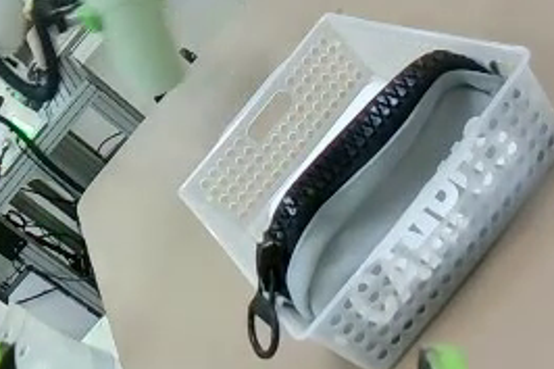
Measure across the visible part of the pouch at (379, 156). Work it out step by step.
Physical span ≈ 20.9 cm
Opposite edges: (248, 323), (460, 55)
Apparent span = √((460 - 248)² + (323 - 55)²) = 342 px
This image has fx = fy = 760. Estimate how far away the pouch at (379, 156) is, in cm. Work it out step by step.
Distance from the camera = focal length · physical span / apparent span = 760 · 20.9 / 342 = 46.4 cm
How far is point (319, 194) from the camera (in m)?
0.436
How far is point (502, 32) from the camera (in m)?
0.560
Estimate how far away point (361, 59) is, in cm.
67.2
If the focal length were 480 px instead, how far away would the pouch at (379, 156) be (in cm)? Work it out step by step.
Distance from the camera = focal length · physical span / apparent span = 480 · 20.9 / 342 = 29.3 cm
